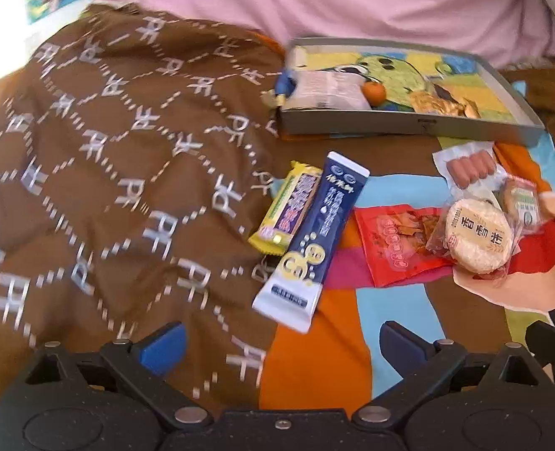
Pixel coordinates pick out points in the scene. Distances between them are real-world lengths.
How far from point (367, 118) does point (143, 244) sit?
0.871ft

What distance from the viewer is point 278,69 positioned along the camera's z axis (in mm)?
394

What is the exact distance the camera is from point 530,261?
239 mm

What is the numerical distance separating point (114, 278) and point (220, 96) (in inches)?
8.67

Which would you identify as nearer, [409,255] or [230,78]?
[409,255]

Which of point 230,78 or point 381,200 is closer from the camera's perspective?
point 381,200

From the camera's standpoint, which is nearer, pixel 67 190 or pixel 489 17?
pixel 67 190

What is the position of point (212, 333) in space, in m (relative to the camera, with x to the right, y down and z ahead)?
(-0.044, 0.071, 0.197)

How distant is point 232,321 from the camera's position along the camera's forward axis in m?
0.209

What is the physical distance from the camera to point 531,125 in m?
0.287

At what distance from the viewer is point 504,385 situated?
56mm

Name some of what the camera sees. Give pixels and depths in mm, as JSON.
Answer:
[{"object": "red packet", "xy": [395, 245], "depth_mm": 272}, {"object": "small biscuit pack", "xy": [524, 203], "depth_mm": 259}, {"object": "grey tray", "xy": [405, 126], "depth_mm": 330}, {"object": "yellow bar", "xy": [288, 208], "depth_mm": 283}, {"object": "round rice cracker", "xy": [479, 241], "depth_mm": 240}, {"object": "sausage pack", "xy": [470, 166], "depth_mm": 298}]

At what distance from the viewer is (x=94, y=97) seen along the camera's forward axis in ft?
0.970

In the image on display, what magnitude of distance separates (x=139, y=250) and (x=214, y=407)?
12.8 cm

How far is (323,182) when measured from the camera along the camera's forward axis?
0.286m

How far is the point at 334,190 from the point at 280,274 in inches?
3.82

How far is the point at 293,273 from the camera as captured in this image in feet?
0.777

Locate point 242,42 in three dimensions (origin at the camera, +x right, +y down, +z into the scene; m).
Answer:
(-0.046, -0.241, 0.361)
